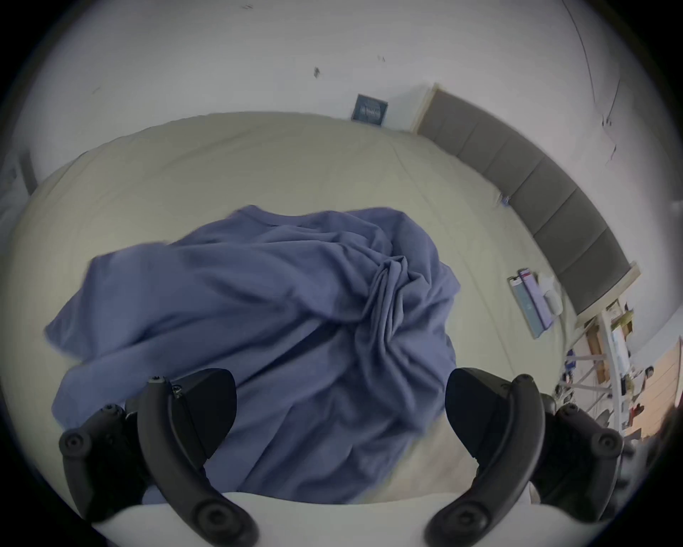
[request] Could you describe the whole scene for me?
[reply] A rumpled blue cloth lies on a bed with a pale sheet, seen through a wide, rounded view with black gripper parts at the bottom. A padded headboard stands along the right side, with a few small items near it. Behind the bed is a plain pale wall, and a cluttered shelf or stand is at the far right.
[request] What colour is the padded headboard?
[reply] The padded headboard is grey.
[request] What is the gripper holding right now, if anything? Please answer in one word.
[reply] Nothing
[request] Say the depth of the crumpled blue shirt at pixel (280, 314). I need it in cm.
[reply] 17.7 centimeters
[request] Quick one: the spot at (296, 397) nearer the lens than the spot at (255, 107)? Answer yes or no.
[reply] Yes
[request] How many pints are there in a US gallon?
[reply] Eight pints
